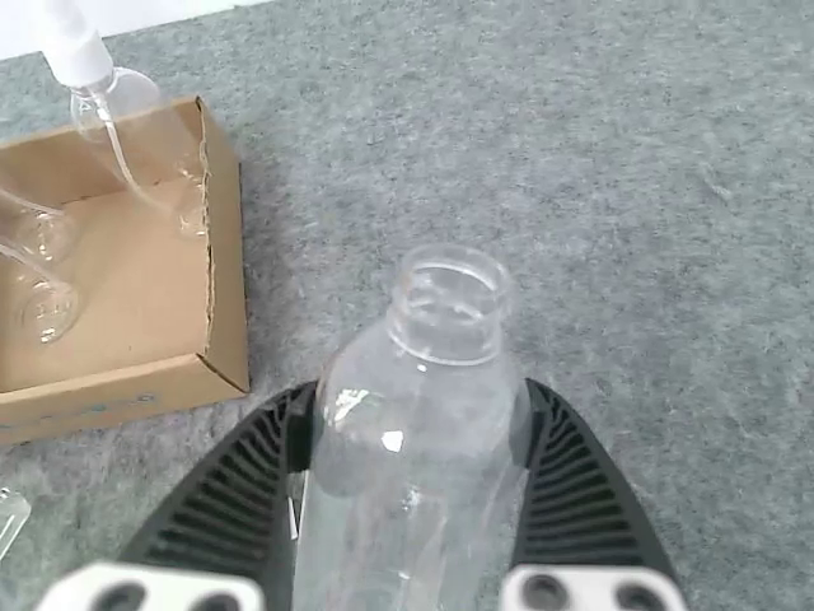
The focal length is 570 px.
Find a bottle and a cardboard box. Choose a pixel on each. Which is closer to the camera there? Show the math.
Bottle: at (122, 115), depth ≈ 25.8 cm
Cardboard box: at (154, 346), depth ≈ 31.1 cm
Comparison: 25.8 < 31.1
Closer to the camera: bottle
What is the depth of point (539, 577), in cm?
7.6
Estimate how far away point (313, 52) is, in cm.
41.4
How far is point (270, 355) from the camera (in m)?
0.301
